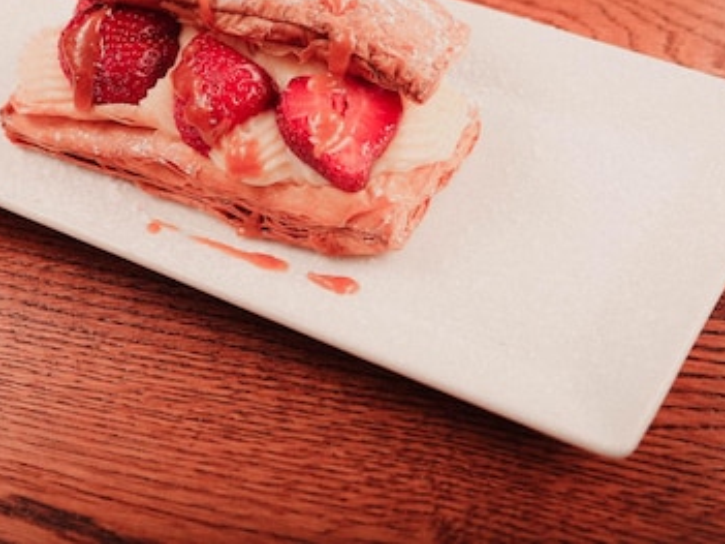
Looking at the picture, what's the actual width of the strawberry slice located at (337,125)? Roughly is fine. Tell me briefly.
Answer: Roughly 32 mm.
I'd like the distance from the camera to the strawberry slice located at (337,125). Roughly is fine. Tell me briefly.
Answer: Around 500 mm.
